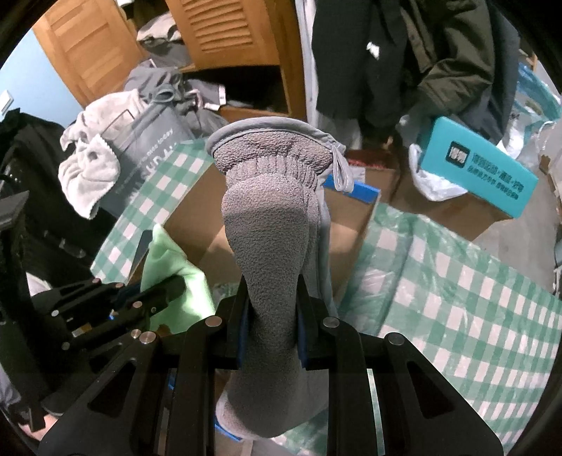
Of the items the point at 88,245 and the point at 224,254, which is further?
the point at 88,245

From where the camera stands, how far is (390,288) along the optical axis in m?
0.254

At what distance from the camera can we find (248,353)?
9.0cm

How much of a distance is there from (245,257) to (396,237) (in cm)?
27.8

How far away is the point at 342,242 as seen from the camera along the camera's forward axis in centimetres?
31.1

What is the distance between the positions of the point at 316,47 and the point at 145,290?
543 millimetres

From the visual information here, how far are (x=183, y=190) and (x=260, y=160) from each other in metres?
0.387

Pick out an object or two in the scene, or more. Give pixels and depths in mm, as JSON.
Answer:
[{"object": "grey glove", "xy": [270, 228], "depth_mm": 92}]

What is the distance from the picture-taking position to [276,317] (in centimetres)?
8.7

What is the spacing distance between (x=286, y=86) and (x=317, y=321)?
2.312 feet

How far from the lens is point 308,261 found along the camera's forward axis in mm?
105

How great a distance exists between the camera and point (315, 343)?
67 mm

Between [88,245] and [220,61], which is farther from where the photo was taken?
[220,61]

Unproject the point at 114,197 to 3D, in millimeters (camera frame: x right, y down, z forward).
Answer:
(-401, -75, 443)

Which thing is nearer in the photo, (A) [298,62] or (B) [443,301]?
(B) [443,301]

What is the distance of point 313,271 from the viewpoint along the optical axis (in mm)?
108

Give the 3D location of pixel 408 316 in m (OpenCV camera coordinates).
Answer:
(0.184, 0.121, 0.231)

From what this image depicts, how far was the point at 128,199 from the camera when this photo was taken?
0.478 metres
